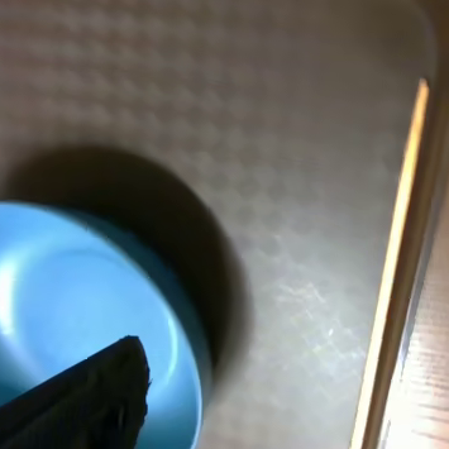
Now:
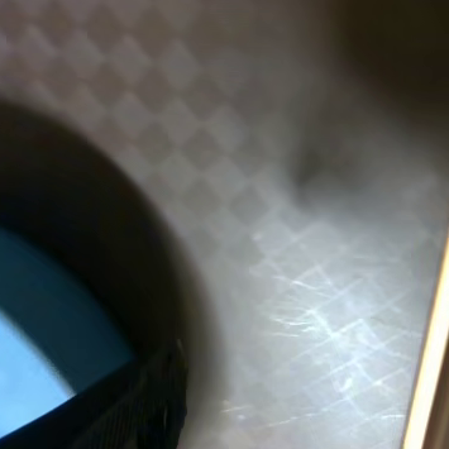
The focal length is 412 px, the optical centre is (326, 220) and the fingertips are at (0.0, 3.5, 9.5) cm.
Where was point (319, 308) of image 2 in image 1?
[314, 283]
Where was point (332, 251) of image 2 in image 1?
[321, 247]
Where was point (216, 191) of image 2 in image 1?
[254, 210]
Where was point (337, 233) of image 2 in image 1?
[325, 237]
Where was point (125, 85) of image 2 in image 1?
[204, 148]
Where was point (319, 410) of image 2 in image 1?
[311, 350]
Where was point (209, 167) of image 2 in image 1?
[251, 198]
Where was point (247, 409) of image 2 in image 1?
[266, 350]
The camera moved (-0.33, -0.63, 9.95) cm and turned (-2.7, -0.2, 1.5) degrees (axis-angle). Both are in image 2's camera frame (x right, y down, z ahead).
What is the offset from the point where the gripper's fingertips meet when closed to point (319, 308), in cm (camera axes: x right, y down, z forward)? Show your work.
Match in image 1: (314, 283)
Lens distortion: small
Without the rotation = (314, 283) rotated by (2.7, 0.2, -1.5) degrees = (317, 264)
Disparity in y = 264 - 308 = -44 px
Pixels from centre = 264 - 220 = 44 px
Depth = (focal length * move down - pixels from centre * move ahead) / disparity = (412 * (-0.63) - 44 * 9.95) / (-44) = (-259.56 - 437.8) / (-44) = -697.36 / (-44) = 15.8 cm
Right of the camera = (x - centre x) * depth / focal length = (319 - 326) * 15.8 / 412 = -0.3 cm
Down from the camera = (y - centre y) * depth / focal length = (308 - 220) * 15.8 / 412 = 3.4 cm
From the fingertips = (right, down, depth) - fingertips = (-0.3, 3.4, 15.8) - (0.0, 3.5, 9.5) = (-0.3, -0.1, 6.3) cm
Between the fingers? no
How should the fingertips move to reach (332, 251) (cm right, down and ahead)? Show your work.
Match in image 1: (321, 247)
Lens distortion: small
Without the rotation = (321, 247) rotated by (2.7, 0.2, -1.5) degrees = (323, 228)
Disparity in y = 228 - 251 = -23 px
Pixels from centre = 228 - 220 = 8 px
Depth = (focal length * move down - pixels from centre * move ahead) / disparity = (412 * (-0.63) - 8 * 9.95) / (-23) = (-259.56 - 79.6) / (-23) = -339.16 / (-23) = 14.7 cm
Right of the camera = (x - centre x) * depth / focal length = (332 - 326) * 14.7 / 412 = 0.2 cm
Down from the camera = (y - centre y) * depth / focal length = (251 - 220) * 14.7 / 412 = 1.1 cm
From the fingertips = (right, down, depth) - fingertips = (0.2, 1.1, 14.7) - (0.0, 3.5, 9.5) = (0.2, -2.4, 5.2) cm
Between the fingers? no
